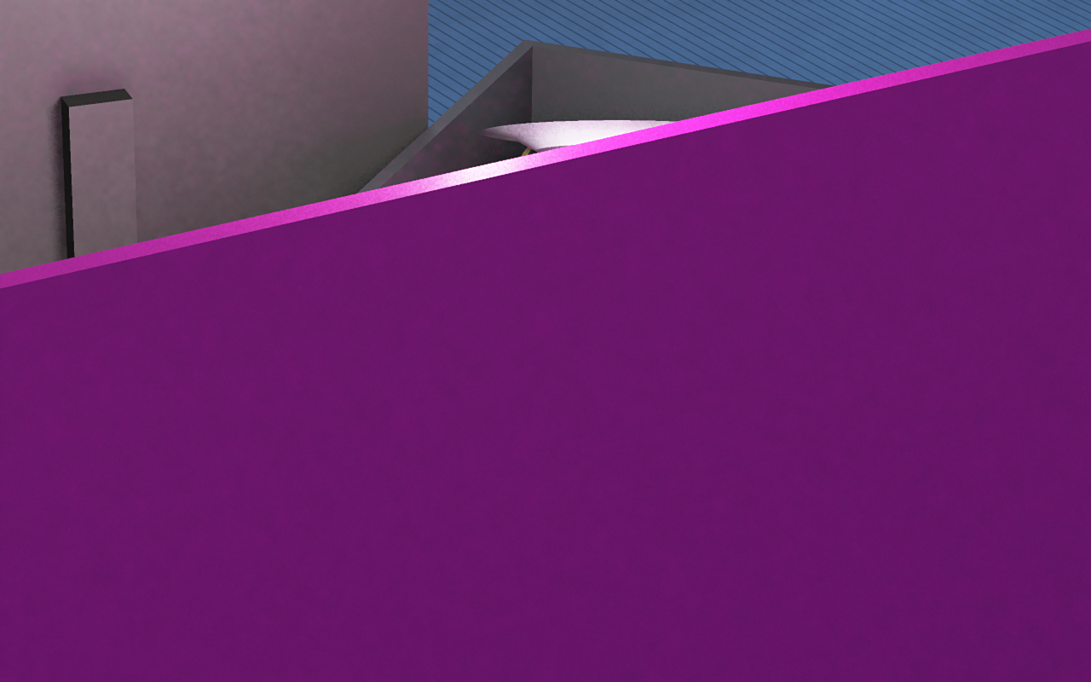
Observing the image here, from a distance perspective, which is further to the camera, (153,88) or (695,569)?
(153,88)

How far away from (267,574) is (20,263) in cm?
81.0

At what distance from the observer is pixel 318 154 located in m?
3.534

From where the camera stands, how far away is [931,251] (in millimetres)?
2951

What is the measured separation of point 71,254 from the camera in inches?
136.55

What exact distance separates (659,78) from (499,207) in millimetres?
971

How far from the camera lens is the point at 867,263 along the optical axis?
2922 millimetres

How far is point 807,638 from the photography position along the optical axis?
3029mm

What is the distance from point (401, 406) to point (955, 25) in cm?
419.1

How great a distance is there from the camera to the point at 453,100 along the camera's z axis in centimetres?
648.8

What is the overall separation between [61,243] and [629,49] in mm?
3294

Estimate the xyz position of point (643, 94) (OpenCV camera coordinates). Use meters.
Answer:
(0.088, -0.222, 3.690)

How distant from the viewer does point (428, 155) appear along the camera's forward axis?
3.504m

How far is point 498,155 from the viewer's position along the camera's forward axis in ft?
12.045

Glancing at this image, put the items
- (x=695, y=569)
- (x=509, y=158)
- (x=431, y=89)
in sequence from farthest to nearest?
(x=431, y=89), (x=509, y=158), (x=695, y=569)

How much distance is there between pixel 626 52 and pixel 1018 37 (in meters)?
0.656

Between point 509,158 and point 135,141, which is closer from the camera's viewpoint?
point 135,141

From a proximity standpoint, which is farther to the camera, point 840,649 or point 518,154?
point 518,154

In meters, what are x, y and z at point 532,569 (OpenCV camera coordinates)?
(-0.009, 0.159, 2.860)

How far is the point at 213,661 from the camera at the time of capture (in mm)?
2740

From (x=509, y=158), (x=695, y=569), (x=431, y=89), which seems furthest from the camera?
(x=431, y=89)

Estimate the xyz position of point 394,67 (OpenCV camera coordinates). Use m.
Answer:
(-0.130, -0.235, 3.527)

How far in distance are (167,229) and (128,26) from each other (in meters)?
0.191
